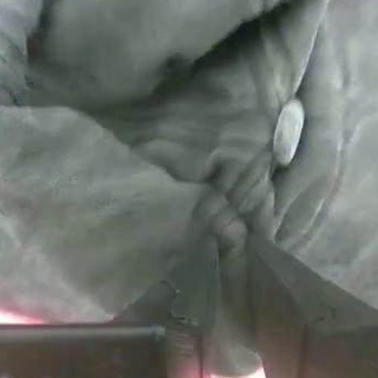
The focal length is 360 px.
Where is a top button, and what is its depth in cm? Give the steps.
Position in the image: (288, 130)
Edge pixels: (280, 164), (296, 100)
Size in pixels = √((296 - 280)² + (164 - 100)²) = 66 px
Actual size ≈ 2.2 cm
Depth = focal length · actual size / size in pixels = 360 · 2.2 / 66 = 12.0 cm
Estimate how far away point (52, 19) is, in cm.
9.9
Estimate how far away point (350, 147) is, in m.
0.118
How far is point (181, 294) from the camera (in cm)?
6.7
